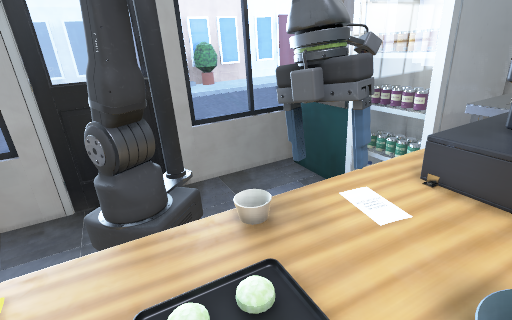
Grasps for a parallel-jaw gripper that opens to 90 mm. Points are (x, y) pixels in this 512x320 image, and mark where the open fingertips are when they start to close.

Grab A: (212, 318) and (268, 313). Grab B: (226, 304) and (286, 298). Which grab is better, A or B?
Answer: B

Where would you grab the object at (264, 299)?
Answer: [[229, 304], [283, 298]]

